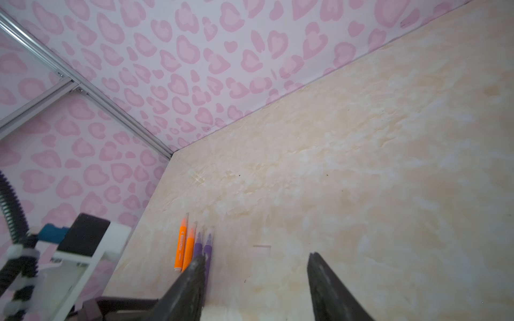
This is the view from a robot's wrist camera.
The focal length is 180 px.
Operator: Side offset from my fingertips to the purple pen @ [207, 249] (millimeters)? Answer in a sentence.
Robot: The TCP must translate sideways to align with the purple pen @ [207, 249], by 97 mm left.
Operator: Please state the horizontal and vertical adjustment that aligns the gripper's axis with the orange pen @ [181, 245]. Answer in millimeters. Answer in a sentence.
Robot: To line the gripper up with the orange pen @ [181, 245] in its own frame, it should move 171 mm left and 255 mm down.
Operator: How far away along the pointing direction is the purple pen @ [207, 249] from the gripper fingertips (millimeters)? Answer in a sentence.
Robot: Ignoring sideways offset, the purple pen @ [207, 249] is ahead of the fingertips along the gripper's pointing direction by 186 mm.
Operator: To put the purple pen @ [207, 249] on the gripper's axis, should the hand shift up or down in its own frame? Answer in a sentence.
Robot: In the gripper's frame, pointing straight at the purple pen @ [207, 249] requires the gripper to move down.
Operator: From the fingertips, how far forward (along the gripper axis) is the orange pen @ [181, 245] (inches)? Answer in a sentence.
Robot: Ignoring sideways offset, the orange pen @ [181, 245] is ahead of the fingertips along the gripper's pointing direction by 8.7 in.
